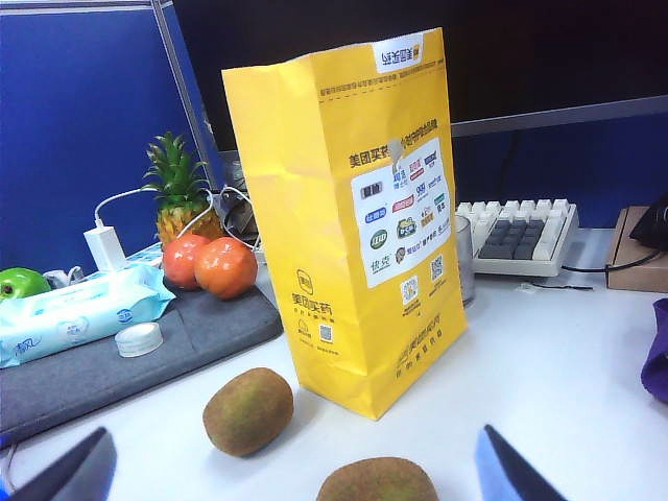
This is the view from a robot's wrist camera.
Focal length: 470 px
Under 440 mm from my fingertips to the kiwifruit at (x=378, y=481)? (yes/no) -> Yes.
